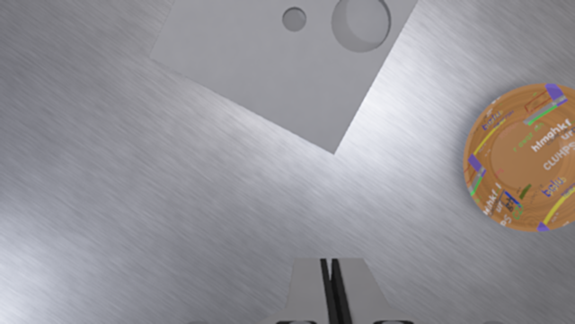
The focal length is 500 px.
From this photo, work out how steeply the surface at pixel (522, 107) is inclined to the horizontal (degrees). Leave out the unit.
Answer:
38
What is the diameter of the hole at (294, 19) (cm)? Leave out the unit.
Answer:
1.5
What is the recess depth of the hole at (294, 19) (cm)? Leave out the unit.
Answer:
1.1
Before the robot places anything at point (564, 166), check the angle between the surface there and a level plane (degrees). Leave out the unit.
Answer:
37
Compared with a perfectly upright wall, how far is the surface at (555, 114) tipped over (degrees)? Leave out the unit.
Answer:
52
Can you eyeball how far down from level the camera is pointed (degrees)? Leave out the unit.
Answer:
81
